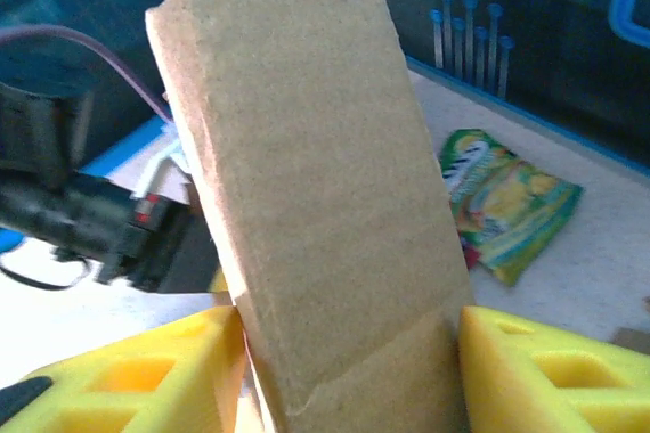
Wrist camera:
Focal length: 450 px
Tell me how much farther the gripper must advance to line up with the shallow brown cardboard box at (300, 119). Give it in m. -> 0.013m
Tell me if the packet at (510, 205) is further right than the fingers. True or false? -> True
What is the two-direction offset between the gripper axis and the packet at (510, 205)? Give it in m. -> Right by 0.171m; down by 0.172m
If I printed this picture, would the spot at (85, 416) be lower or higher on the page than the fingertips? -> Lower
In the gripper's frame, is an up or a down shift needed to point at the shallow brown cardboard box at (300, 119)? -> Up
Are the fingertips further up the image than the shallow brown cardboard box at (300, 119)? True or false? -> False
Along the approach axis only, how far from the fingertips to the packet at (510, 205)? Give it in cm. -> 33.0cm
